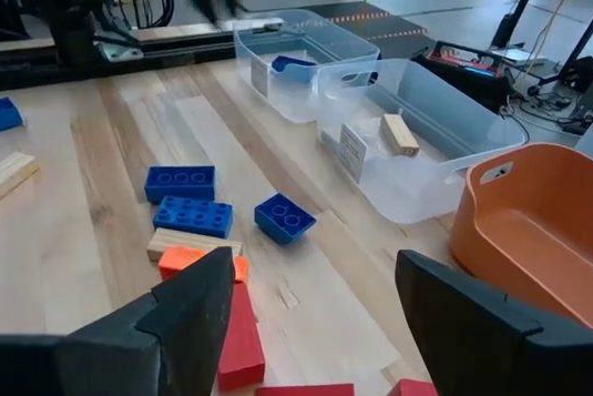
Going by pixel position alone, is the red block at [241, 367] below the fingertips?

Yes

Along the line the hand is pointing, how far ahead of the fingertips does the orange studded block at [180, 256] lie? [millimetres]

Approximately 144 millimetres

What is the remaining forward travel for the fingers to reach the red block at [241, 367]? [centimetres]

Approximately 7.3 centimetres

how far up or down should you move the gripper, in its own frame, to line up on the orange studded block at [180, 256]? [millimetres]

Down by 78 millimetres

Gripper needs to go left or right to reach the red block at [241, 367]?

Left

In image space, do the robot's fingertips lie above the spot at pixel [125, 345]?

Yes

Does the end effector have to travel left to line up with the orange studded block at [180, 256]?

Yes

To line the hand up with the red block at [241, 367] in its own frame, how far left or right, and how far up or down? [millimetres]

Left by 38 millimetres, then down by 115 millimetres

